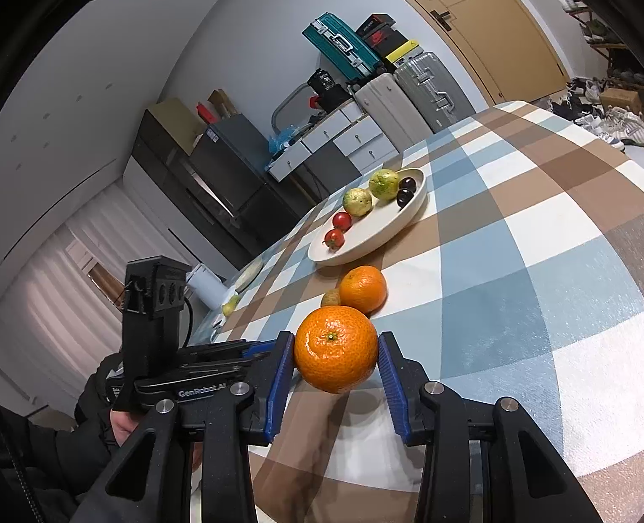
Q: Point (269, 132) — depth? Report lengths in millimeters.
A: Its depth is about 2376 mm.
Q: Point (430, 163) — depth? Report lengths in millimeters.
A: Its depth is about 395 mm.
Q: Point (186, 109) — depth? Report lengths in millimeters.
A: Its depth is about 2375 mm.
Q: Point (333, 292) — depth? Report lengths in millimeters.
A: Its depth is about 238 mm.
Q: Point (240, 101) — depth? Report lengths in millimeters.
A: Its depth is about 2224 mm.
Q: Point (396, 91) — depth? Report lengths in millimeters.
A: Its depth is about 1398 mm.
